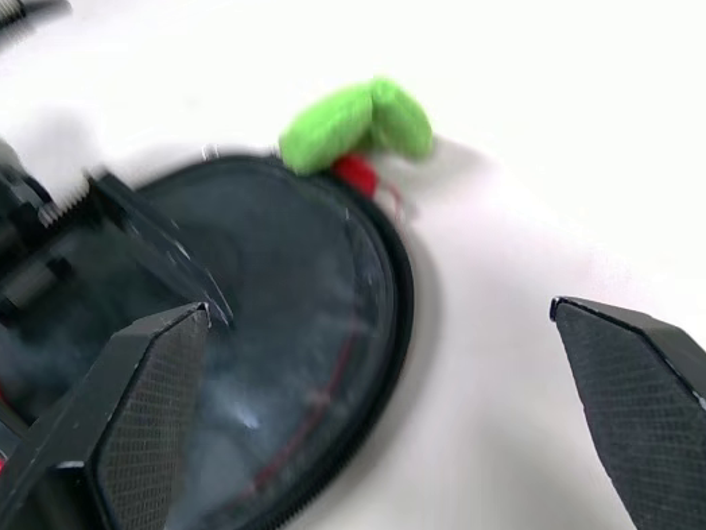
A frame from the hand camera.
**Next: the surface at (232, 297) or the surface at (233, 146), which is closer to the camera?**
the surface at (232, 297)

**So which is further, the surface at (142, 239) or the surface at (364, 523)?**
the surface at (142, 239)

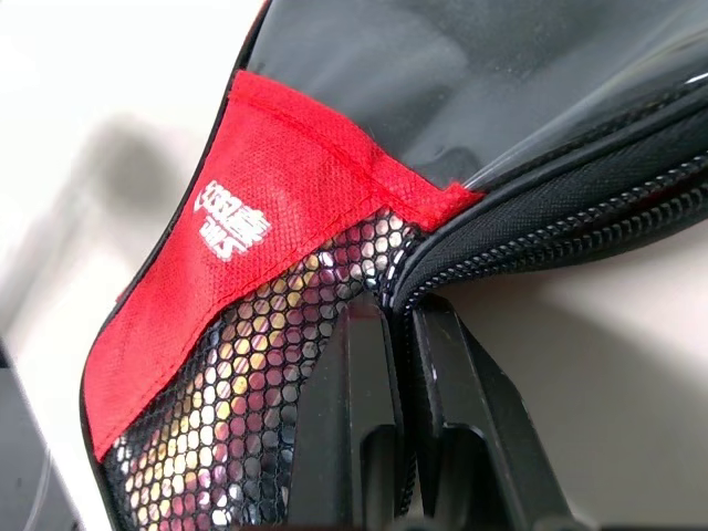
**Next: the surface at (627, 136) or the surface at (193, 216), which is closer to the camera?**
the surface at (627, 136)

